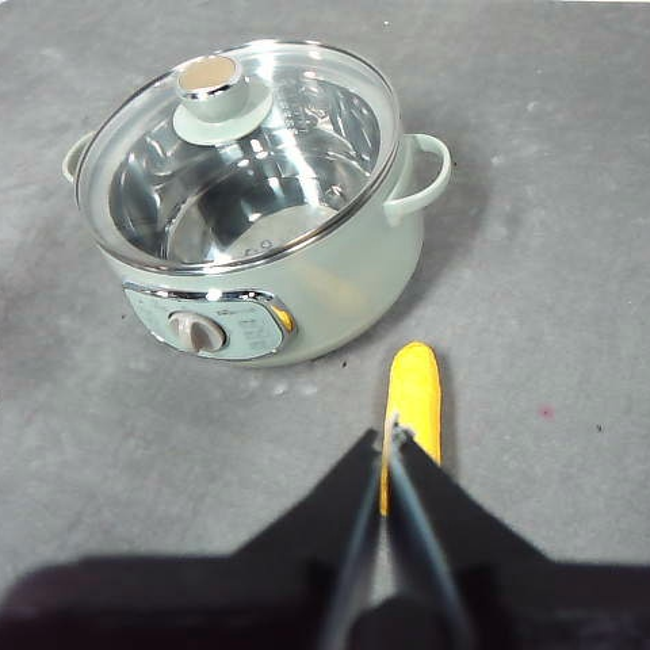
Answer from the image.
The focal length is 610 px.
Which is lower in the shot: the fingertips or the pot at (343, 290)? The fingertips
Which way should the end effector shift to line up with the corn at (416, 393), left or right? Right
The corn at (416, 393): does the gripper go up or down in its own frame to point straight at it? Down
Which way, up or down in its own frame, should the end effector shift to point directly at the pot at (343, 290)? Down
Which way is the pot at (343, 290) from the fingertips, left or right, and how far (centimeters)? 3.3 centimeters left
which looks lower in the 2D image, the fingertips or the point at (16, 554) The point at (16, 554)
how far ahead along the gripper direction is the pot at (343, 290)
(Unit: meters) Roughly 0.282 meters
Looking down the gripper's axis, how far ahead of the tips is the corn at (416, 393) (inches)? Roughly 10.1 inches
